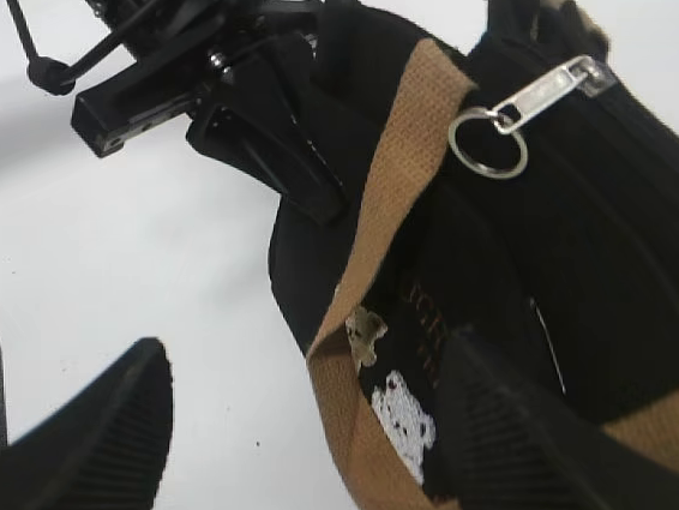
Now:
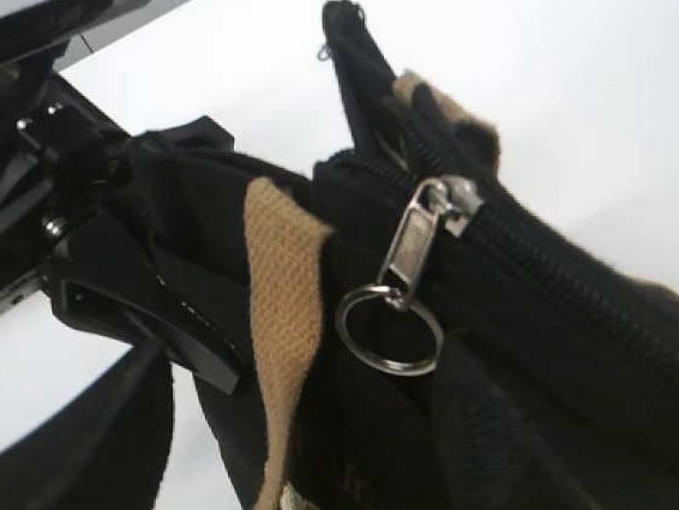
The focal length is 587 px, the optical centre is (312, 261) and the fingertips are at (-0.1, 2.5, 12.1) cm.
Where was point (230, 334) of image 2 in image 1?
[341, 173]
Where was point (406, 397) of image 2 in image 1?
[487, 229]
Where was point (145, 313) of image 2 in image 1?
[276, 145]
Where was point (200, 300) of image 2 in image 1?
[326, 140]
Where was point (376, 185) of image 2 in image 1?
[525, 56]
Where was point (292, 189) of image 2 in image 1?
[450, 51]
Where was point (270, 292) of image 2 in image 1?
[403, 130]
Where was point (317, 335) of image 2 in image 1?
[436, 166]
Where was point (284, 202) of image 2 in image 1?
[444, 58]
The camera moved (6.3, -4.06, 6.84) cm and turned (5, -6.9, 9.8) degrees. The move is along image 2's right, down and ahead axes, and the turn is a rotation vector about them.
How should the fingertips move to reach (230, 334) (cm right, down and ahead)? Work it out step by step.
Same point in image 1: (341, 173)
Lens distortion: small
With the camera's turn undone = (341, 173) rotated by (-5, 6.9, -9.8) degrees = (401, 214)
Shift in x = 401 - 230 = 171 px
Pixels from centre = 401 - 312 = 89 px
Depth = (focal length * move right - pixels from centre * move ahead) / shift = (587 * 6.3 - 89 * 6.84) / 171 = (3698.1 - 608.76) / 171 = 3089.34 / 171 = 18.1 cm
Right of the camera = (x - centre x) * depth / focal length = (230 - 312) * 18.1 / 587 = -2.5 cm
Down from the camera = (y - centre y) * depth / focal length = (334 - 261) * 18.1 / 587 = 2.3 cm
Offset = (right, down, depth) - fingertips = (-2.5, 2.3, 18.1) - (-0.1, 2.5, 12.1) = (-2.4, -0.2, 6.0) cm
If I closed now, would that point be between the fingertips? no
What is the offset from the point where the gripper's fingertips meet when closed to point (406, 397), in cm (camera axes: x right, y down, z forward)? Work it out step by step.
Same point in image 1: (487, 229)
Lens distortion: small
With the camera's turn undone = (487, 229) rotated by (-5, 6.9, -9.8) degrees = (562, 243)
Shift in x = 562 - 406 = 156 px
Pixels from centre = 562 - 312 = 250 px
Depth = (focal length * move right - pixels from centre * move ahead) / shift = (587 * 6.3 - 250 * 6.84) / 156 = (3698.1 - 1710) / 156 = 1988.1 / 156 = 12.7 cm
Right of the camera = (x - centre x) * depth / focal length = (406 - 312) * 12.7 / 587 = 2.0 cm
Down from the camera = (y - centre y) * depth / focal length = (397 - 261) * 12.7 / 587 = 2.9 cm
Offset = (right, down, depth) - fingertips = (2.0, 2.9, 12.7) - (-0.1, 2.5, 12.1) = (2.1, 0.4, 0.6) cm
If I closed now, would that point be between the fingertips? maybe
